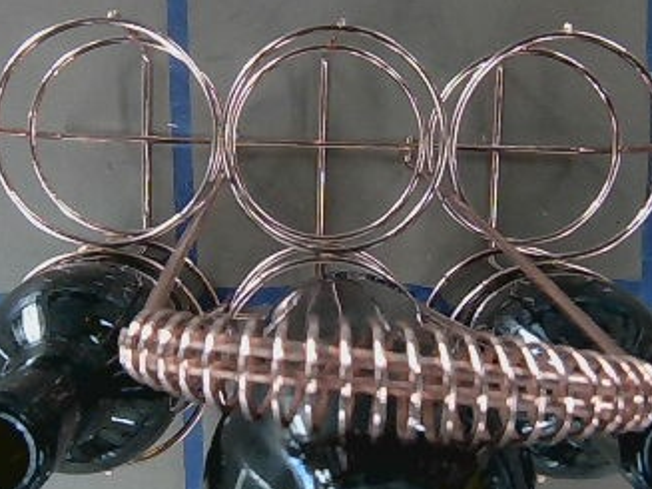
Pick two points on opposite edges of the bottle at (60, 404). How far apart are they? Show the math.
Real size ≈ 6.7 cm
Endpoints: (18, 286), (85, 472)
Size in pixels = √((85 − 18)² + (472 − 286)²) = 198 px
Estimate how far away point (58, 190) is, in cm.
46.2
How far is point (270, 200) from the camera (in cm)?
46.5
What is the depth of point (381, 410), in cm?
15.0
